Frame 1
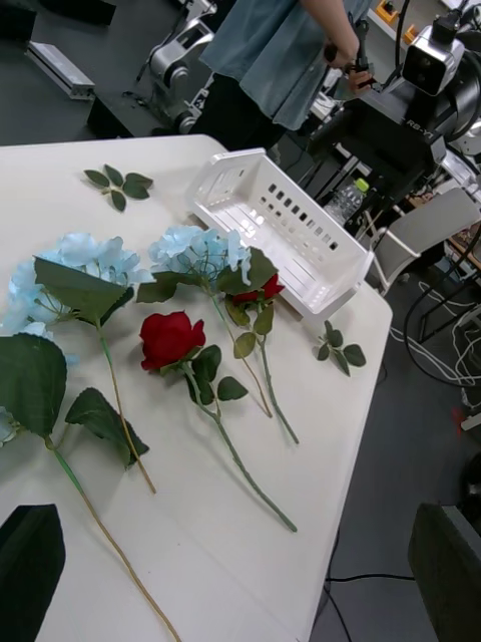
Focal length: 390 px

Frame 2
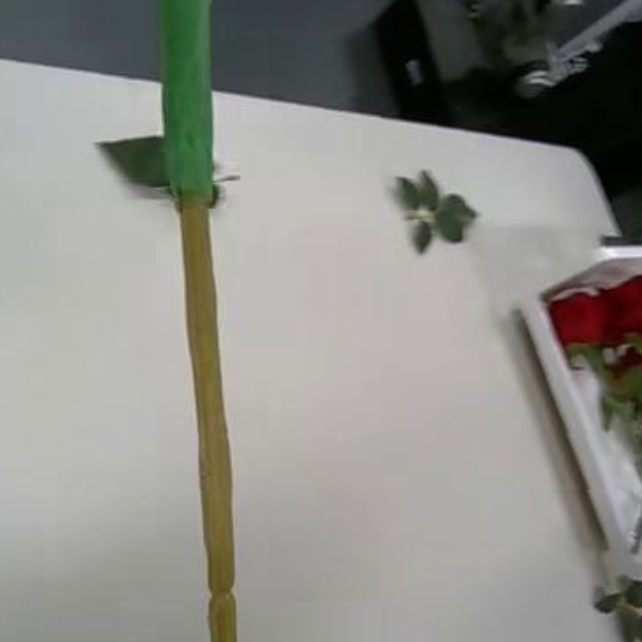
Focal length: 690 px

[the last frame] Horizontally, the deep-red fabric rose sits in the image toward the right.
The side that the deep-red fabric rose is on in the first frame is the left.
